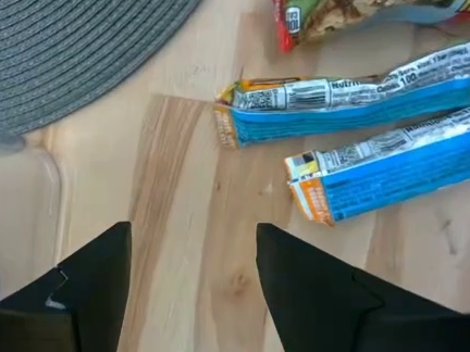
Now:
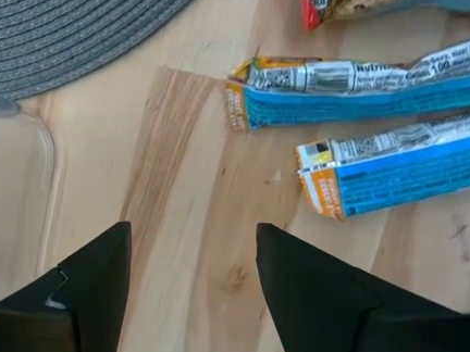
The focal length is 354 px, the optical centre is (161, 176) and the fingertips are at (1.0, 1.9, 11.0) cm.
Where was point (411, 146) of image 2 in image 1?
[389, 152]
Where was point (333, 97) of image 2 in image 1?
[312, 113]
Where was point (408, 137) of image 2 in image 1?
[386, 143]
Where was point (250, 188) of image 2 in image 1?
[245, 201]
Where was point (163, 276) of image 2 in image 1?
[169, 289]
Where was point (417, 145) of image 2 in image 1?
[394, 150]
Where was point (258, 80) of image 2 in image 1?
[242, 102]
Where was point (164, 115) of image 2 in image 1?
[159, 138]
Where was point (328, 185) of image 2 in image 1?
[316, 193]
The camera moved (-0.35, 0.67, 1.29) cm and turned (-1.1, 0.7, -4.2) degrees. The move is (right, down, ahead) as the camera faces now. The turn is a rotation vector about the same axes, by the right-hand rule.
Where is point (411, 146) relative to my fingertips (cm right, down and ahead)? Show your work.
In image 1: (389, 152)
Lens distortion: small, but the parallax is too slight for a reliable depth
Depth by eye ≈ 15.3 cm
Right of the camera ≈ 11.0 cm
Down from the camera ≈ -1.3 cm
From the fingertips = (right, down, depth) - fingertips = (11.0, -1.3, 15.3) - (1.0, 1.9, 11.0) = (10.0, -3.2, 4.3) cm
Between the fingers? no
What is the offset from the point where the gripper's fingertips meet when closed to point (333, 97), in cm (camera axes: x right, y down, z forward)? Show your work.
In image 1: (312, 113)
Lens distortion: small
Corrected for the turn = (312, 113) rotated by (1.1, -0.7, 4.2) degrees = (312, 117)
Parallax in x = 312 - 333 = -21 px
Pixels from centre = 312 - 161 = 151 px
Depth = (focal length * move right - pixels from centre * move ahead) / parallax = (354 * (-0.35) - 151 * 1.29) / (-21) = (-123.9 - 194.79) / (-21) = -318.69 / (-21) = 15.2 cm
Right of the camera = (x - centre x) * depth / focal length = (333 - 161) * 15.2 / 354 = 7.4 cm
Down from the camera = (y - centre y) * depth / focal length = (97 - 176) * 15.2 / 354 = -3.4 cm
From the fingertips = (right, down, depth) - fingertips = (7.4, -3.4, 15.2) - (1.0, 1.9, 11.0) = (6.4, -5.3, 4.2) cm
Between the fingers? no
